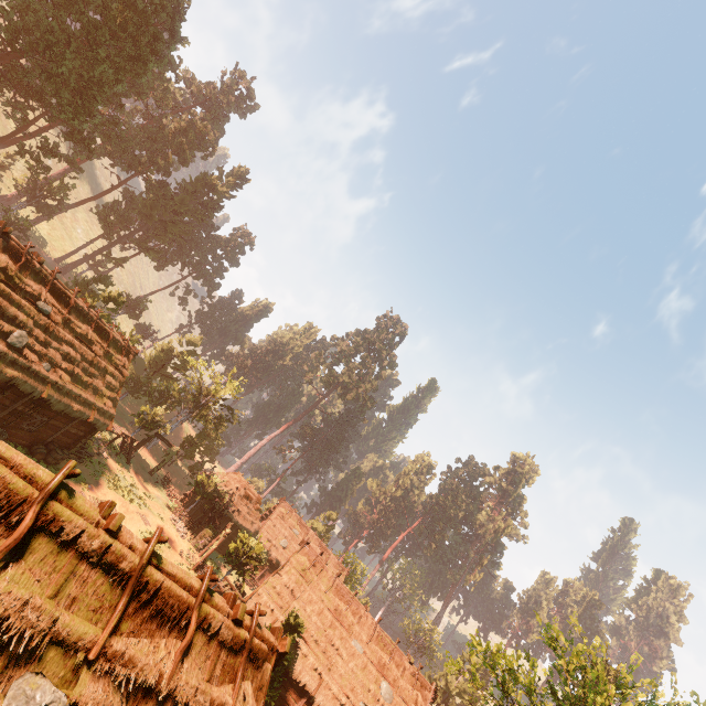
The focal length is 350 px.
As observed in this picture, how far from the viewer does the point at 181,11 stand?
3522cm

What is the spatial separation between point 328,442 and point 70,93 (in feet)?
222

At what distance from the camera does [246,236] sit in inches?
2800

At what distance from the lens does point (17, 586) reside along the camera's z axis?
5414mm

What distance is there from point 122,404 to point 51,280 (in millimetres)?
36280

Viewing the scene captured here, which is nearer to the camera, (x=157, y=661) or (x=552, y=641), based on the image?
(x=157, y=661)

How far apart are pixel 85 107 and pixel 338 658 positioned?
50311 millimetres

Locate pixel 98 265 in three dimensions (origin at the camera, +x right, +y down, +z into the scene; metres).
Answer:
(-42.39, -14.62, 58.84)

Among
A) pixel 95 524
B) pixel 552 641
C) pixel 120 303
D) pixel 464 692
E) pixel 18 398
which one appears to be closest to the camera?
pixel 95 524

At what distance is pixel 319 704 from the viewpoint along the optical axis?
19.9 m

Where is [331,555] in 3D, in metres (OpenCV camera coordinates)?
(-2.74, 25.77, 44.94)

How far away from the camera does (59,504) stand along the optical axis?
6.18 metres

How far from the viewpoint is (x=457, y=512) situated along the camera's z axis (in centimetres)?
7619

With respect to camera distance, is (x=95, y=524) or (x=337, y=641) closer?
(x=95, y=524)

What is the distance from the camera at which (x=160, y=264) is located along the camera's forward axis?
6266cm

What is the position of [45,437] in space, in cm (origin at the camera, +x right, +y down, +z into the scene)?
(-1928, 530, 2216)

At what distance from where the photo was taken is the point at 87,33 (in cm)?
3006

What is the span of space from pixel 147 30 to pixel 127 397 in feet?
148

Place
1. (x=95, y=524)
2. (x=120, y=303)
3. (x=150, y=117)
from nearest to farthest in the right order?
(x=95, y=524)
(x=120, y=303)
(x=150, y=117)

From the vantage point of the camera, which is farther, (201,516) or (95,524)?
(201,516)

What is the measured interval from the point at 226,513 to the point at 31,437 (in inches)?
792

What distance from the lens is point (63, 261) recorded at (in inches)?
2216

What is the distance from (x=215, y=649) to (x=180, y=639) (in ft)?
3.32
